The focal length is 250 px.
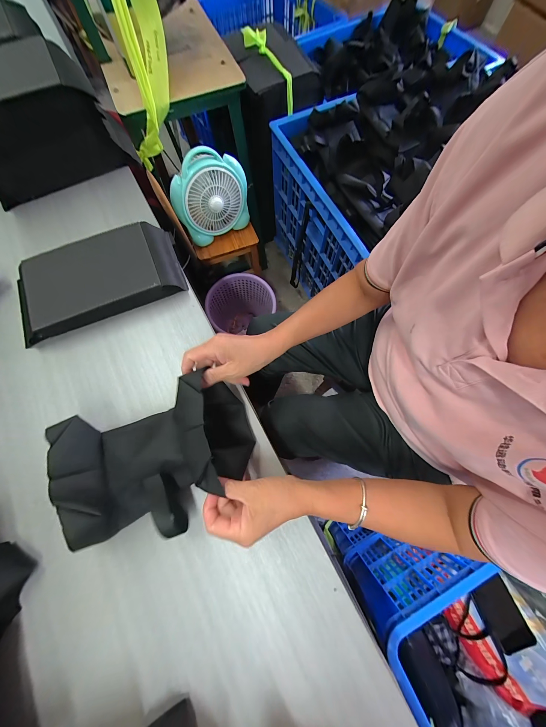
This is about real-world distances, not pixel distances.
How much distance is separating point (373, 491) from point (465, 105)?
1224mm

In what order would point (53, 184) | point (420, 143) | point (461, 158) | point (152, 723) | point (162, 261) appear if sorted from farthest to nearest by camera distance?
point (420, 143)
point (53, 184)
point (162, 261)
point (152, 723)
point (461, 158)

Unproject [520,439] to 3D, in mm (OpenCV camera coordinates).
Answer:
(212, 65, 210)

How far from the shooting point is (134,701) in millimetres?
302

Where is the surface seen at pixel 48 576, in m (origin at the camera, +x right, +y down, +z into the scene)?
(-0.310, 0.295, 0.340)

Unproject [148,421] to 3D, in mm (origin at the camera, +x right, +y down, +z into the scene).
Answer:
(-183, 85, 362)

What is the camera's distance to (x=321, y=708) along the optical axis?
0.295 metres

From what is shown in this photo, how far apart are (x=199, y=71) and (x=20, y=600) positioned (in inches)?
46.25

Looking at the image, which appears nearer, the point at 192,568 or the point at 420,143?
the point at 192,568

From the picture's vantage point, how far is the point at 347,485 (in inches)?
12.94

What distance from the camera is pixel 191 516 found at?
1.183 feet

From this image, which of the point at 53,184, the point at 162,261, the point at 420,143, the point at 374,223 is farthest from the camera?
the point at 420,143

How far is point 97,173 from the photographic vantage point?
0.538 metres

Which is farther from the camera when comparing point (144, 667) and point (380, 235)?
point (380, 235)

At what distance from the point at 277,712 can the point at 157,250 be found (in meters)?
0.694

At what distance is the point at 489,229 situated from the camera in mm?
194

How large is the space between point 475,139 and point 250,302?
1.020 m

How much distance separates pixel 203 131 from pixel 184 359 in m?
1.445

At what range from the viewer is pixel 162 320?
45.4 cm

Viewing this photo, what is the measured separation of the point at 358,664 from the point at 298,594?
4.14 inches

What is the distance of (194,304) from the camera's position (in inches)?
18.24

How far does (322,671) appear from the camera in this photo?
0.307 m

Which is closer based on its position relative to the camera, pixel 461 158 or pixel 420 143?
pixel 461 158
